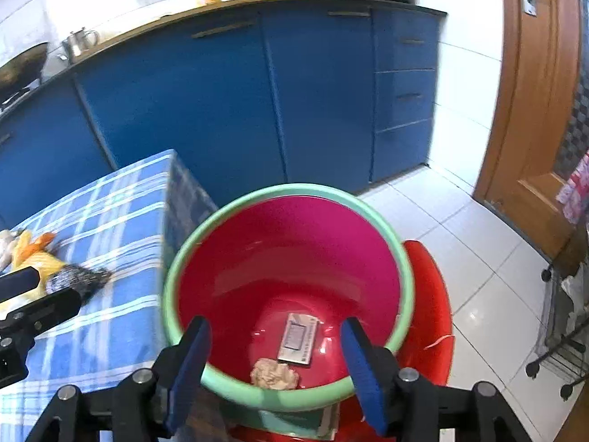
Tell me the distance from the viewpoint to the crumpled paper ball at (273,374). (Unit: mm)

385 mm

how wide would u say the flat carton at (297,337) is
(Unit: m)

0.05 m

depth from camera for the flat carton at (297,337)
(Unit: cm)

45 cm

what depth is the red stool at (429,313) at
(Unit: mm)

261 mm

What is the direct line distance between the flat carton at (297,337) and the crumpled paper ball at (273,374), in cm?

8 cm

